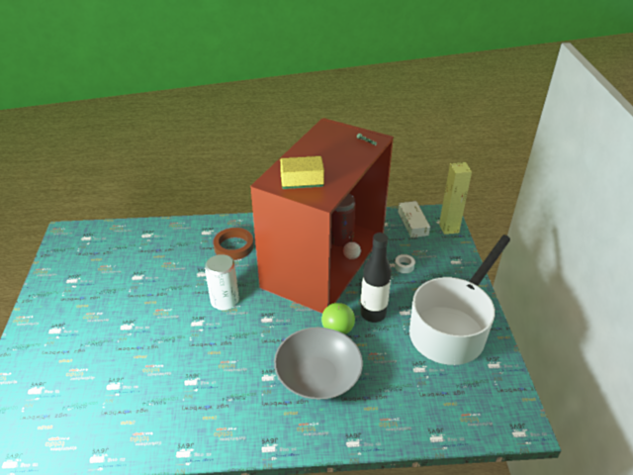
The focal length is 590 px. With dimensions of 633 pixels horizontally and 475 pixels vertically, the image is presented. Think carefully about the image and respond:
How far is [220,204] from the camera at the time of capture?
9.515ft

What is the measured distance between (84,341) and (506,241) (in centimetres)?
98.7

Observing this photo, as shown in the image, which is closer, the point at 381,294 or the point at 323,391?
the point at 323,391

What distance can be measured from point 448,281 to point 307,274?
31.8 cm

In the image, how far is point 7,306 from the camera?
238.3 cm

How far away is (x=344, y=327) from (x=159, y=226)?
0.63 metres

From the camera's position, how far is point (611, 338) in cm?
124.7

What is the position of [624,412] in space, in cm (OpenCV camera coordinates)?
(62.8, 35.6, 121.2)

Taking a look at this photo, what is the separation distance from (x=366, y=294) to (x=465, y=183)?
0.41 meters

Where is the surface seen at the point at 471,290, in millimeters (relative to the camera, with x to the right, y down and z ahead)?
(344, 118, 1315)

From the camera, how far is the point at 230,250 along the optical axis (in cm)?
149.2

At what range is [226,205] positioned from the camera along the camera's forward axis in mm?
2894

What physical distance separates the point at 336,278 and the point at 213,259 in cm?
31.0

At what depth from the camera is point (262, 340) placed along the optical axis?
1.30 meters

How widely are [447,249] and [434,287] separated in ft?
0.75

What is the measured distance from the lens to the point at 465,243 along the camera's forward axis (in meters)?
1.55

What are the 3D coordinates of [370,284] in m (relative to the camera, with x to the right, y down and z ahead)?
(0.116, 0.101, 1.271)

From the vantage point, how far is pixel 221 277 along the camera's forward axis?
1.30 m

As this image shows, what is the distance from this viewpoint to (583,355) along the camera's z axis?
4.496 ft
